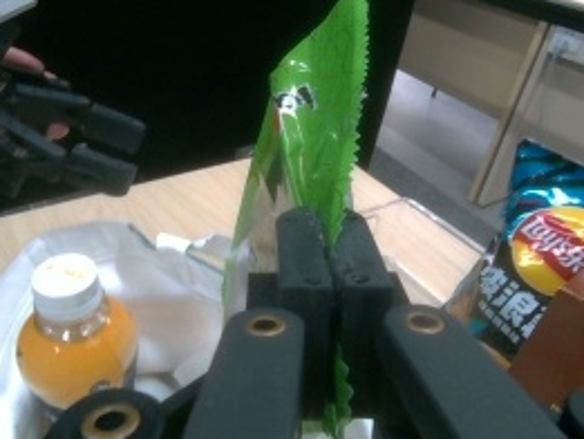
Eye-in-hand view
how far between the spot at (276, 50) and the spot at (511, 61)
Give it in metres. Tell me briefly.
I'd say 0.76m.

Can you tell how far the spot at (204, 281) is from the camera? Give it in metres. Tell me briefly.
0.30m or so.

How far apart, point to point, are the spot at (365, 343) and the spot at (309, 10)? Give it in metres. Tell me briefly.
Approximately 1.55m.

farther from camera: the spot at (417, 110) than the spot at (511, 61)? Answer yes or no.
Yes

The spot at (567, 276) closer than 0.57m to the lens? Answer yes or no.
Yes

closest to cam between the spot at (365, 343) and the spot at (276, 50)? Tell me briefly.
That's the spot at (365, 343).

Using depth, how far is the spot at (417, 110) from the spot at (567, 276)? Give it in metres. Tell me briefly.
They're about 2.34m apart.

